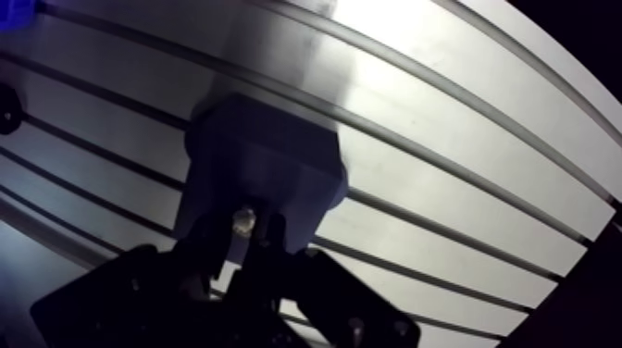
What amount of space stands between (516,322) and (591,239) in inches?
4.98

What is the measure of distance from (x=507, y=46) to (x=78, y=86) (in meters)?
0.320

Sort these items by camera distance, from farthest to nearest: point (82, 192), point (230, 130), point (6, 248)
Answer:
1. point (6, 248)
2. point (82, 192)
3. point (230, 130)

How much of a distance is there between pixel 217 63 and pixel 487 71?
18.2 cm

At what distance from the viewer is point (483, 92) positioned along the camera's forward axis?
21.5 cm

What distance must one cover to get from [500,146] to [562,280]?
204 millimetres

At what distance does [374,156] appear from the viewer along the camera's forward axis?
24.4 centimetres

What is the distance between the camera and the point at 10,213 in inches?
11.28

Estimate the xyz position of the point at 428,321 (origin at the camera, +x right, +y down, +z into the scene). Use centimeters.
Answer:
(12.4, 14.2, 33.0)

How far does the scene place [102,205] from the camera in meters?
0.278

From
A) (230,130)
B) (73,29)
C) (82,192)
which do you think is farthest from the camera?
(82,192)

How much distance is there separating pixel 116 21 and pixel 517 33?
0.276 metres

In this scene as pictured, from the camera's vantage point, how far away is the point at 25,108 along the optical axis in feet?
0.766

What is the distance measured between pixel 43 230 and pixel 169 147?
0.199 meters

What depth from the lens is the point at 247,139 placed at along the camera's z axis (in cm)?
17.0

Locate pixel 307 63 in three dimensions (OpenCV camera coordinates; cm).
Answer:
(0.0, -7.6, 21.5)

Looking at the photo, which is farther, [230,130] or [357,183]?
[357,183]

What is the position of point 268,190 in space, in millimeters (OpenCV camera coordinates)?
(-19, 3, 179)

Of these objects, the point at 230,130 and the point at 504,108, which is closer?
the point at 230,130

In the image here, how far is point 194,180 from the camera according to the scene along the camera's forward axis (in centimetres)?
17.9

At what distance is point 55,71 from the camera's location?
0.736 feet

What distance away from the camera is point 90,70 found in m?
0.219
